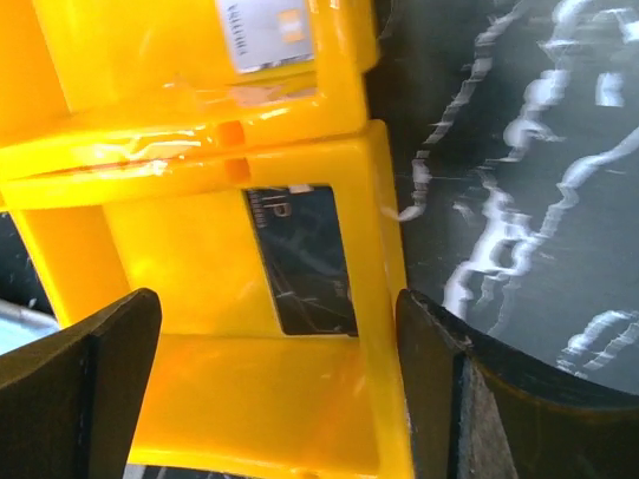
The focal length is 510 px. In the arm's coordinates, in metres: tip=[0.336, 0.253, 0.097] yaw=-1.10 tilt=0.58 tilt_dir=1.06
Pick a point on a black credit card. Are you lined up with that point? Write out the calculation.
Black credit card: pixel (294, 210)
Spot straight below the gripper: (338, 219)
Gap right in the picture ≈ -0.020 m
Gap up in the picture ≈ 0.001 m
Picture right, in the arm's axes = (cos(yaw), sin(yaw)) = (cos(-1.10), sin(-1.10)) = (0.454, -0.891)
Picture up, in the arm's axes = (-sin(yaw), cos(yaw)) = (0.891, 0.454)
Move = gap right × picture right + gap up × picture up = -0.020 × (0.454, -0.891) + 0.001 × (0.891, 0.454) = (-0.008, 0.018) m
Goal = tip + move = (0.336, 0.253) + (-0.008, 0.018) = (0.328, 0.271) m
Distance to move = √((-0.008)² + 0.018²) = 0.01970 m
Lined up (within 0.02 m)? 0.01970 < 0.02, so yes
